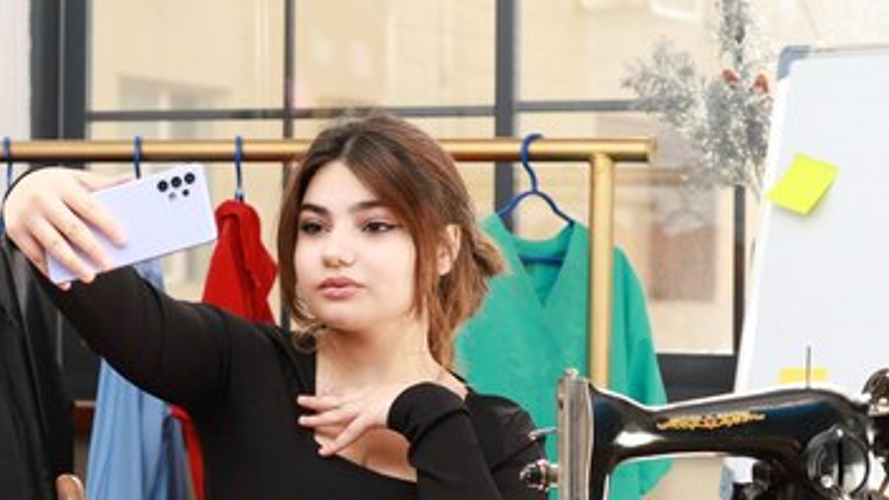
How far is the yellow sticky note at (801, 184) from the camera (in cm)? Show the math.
Endpoints: (822, 158), (784, 210)
Physical span ≈ 9.7 cm
Span in pixels = √((822 - 784)² + (210 - 158)²) = 64 px
Focal length ≈ 2490 px
Depth = focal length × physical span / span in pixels = 2490 × 9.7 / 64 = 377.4 cm
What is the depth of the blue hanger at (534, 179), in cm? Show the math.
Endpoints: (525, 135), (577, 223)
Physical span ≈ 16.6 cm
Span in pixels = √((577 - 525)² + (223 - 135)²) = 102 px
Depth = focal length × physical span / span in pixels = 2490 × 16.6 / 102 = 405.2 cm
